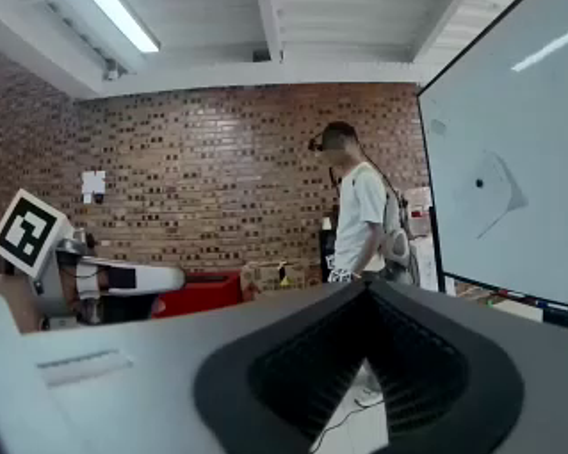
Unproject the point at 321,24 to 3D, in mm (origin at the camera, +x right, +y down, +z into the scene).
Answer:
(227, -1721, 1888)

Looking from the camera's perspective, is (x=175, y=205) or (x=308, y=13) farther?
(x=175, y=205)

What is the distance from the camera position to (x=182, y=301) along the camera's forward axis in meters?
1.89

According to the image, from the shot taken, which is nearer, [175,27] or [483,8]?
[483,8]

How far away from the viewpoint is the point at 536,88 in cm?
41.5

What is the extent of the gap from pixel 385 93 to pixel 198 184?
1890 millimetres

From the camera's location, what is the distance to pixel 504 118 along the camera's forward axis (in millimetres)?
559

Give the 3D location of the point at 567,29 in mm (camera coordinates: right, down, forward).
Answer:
(611, -412, 267)

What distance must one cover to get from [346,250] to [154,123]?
2.09 meters

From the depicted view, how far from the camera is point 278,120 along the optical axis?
7.472ft

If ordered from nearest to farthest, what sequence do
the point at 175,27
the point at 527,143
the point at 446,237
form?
the point at 527,143 → the point at 446,237 → the point at 175,27

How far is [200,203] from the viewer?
94.12 inches

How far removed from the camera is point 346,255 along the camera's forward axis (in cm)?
139.8

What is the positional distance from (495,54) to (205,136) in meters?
2.28

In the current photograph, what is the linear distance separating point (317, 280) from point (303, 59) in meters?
2.07

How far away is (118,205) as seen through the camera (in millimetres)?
2460

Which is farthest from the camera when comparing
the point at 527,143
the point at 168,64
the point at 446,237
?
the point at 168,64

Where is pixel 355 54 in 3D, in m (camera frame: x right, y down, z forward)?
(0.632, -1.696, 2.235)

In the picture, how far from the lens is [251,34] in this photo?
2104mm

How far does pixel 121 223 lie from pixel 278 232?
4.681ft

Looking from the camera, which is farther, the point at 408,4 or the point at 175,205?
the point at 175,205

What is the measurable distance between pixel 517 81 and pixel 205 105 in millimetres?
2408

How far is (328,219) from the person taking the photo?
87.80 inches
